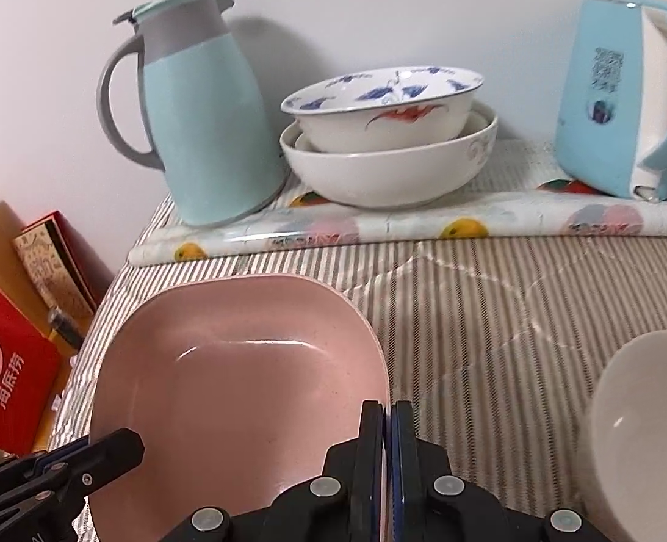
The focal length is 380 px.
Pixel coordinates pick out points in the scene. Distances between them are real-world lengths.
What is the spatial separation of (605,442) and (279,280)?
7.76 inches

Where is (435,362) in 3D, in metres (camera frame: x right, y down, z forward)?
(0.063, 0.056, 0.221)

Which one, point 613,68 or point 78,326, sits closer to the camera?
point 613,68

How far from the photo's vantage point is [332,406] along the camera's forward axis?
147mm

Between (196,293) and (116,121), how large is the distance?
0.43m

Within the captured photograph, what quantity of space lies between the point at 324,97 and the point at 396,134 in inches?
5.71

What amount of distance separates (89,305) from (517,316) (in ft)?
2.36

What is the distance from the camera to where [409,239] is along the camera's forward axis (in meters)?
0.30

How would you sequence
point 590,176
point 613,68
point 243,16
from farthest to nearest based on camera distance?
point 243,16 > point 590,176 > point 613,68

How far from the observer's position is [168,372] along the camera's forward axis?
0.17 m

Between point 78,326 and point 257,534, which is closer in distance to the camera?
point 257,534

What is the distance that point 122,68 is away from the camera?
0.38 meters

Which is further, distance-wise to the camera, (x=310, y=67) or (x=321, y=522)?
(x=310, y=67)

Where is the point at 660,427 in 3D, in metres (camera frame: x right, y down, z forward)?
(0.194, 0.089, 0.146)

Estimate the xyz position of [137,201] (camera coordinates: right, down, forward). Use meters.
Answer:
(-0.311, -0.115, 0.529)

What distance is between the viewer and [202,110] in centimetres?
30.3

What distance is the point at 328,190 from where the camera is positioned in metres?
0.30

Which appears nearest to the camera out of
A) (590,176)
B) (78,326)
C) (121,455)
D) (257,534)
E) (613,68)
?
(257,534)

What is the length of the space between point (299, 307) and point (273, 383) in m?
0.04

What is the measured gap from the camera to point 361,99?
37.6 centimetres

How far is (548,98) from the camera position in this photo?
35.9 cm

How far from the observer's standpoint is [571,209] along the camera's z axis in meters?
0.26

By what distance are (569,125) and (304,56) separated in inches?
11.35
